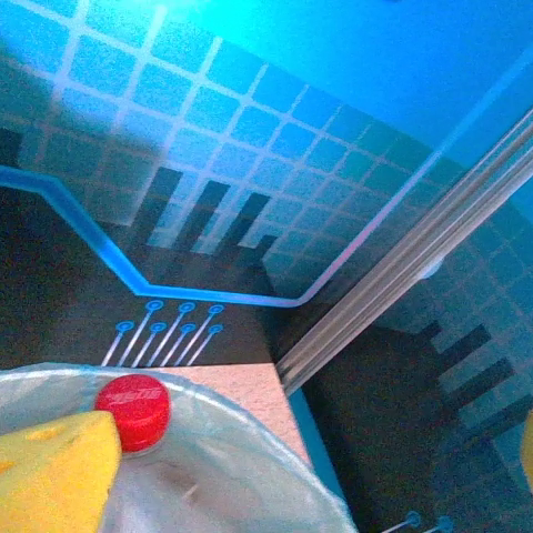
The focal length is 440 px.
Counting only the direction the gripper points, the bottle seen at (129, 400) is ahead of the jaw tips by 7 centimetres.
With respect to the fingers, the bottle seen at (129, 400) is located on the left.
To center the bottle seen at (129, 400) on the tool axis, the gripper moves 8 centimetres to the left and 6 centimetres down.
